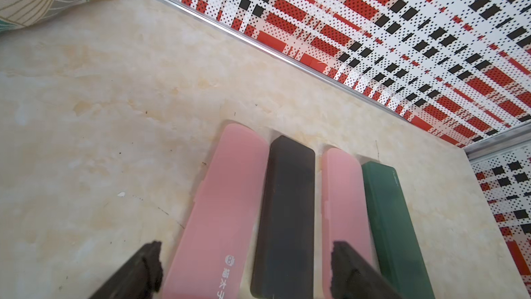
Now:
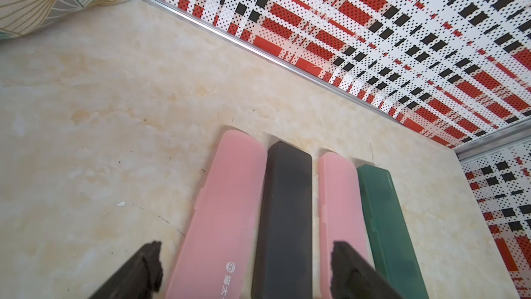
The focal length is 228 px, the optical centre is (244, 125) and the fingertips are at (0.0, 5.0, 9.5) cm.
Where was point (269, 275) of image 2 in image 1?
[269, 270]
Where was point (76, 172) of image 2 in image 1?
[77, 162]
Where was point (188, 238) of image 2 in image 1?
[187, 230]
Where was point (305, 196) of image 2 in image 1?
[307, 192]
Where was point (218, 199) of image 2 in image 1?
[218, 192]
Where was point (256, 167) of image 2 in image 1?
[257, 161]
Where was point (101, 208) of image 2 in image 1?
[101, 198]
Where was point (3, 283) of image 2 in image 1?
[2, 269]
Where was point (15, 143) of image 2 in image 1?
[17, 132]
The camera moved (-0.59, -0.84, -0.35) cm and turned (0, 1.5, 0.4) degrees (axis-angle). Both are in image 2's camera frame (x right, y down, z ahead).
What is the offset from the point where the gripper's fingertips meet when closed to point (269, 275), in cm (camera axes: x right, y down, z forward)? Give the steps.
Same point in image 1: (269, 270)
Lens distortion: small
Corrected for the turn = (269, 270) rotated by (0, -1.5, -0.4) degrees = (264, 269)
Shift in y = 269 - 275 = -6 px, too small to triangulate
Estimated depth ≈ 25.2 cm
Right of the camera ≈ 2.8 cm
Down from the camera ≈ 15.5 cm
Offset = (right, down, depth) - fingertips = (2.8, 15.5, 25.2) - (0.0, 5.0, 9.5) = (2.8, 10.5, 15.7) cm
Between the fingers? no
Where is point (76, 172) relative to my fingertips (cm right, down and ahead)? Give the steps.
Same point in image 1: (77, 162)
Lens distortion: small
Corrected for the turn = (77, 162) rotated by (0, -1.5, -0.4) degrees = (68, 164)
Shift in x = 68 - 76 = -8 px, too small to triangulate
Estimated depth ≈ 24.0 cm
Right of the camera ≈ -17.7 cm
Down from the camera ≈ 4.7 cm
Offset = (right, down, depth) - fingertips = (-17.7, 4.7, 24.0) - (0.0, 5.0, 9.5) = (-17.7, -0.3, 14.5) cm
Between the fingers? no
